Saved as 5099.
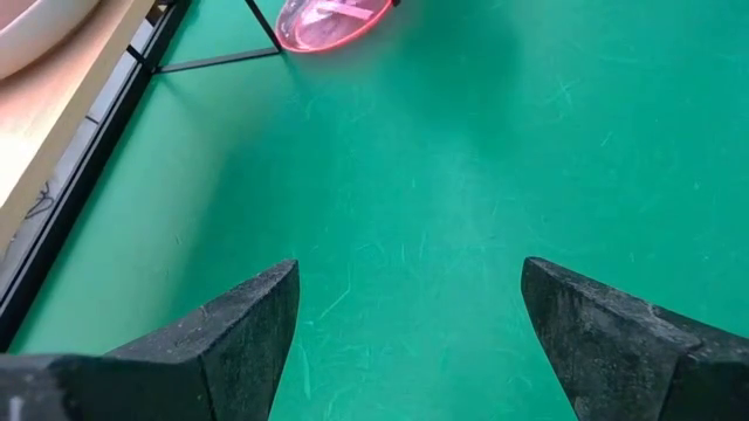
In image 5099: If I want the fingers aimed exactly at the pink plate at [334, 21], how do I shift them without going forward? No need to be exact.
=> Left 6 cm; up 11 cm.
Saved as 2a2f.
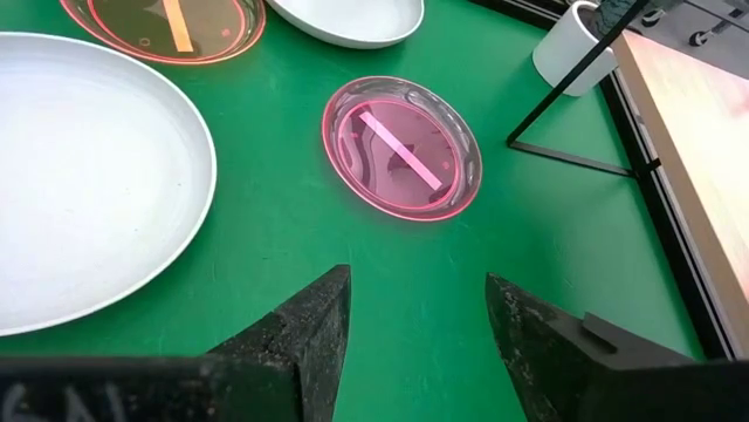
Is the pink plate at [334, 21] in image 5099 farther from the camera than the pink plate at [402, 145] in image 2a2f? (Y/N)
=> Y.
